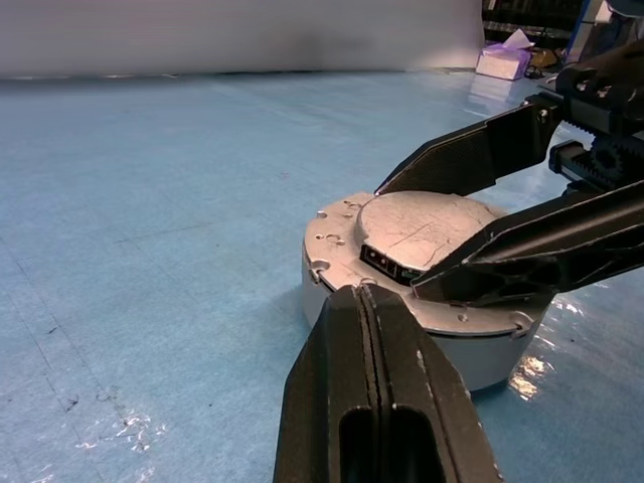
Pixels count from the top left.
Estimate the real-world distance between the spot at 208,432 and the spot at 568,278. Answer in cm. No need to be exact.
11cm
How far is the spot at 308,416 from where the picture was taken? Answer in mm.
62mm
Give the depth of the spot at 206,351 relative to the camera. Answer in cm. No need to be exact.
14cm
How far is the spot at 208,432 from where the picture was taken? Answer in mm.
119mm
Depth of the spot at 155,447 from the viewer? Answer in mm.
113mm
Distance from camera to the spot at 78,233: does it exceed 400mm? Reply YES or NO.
NO
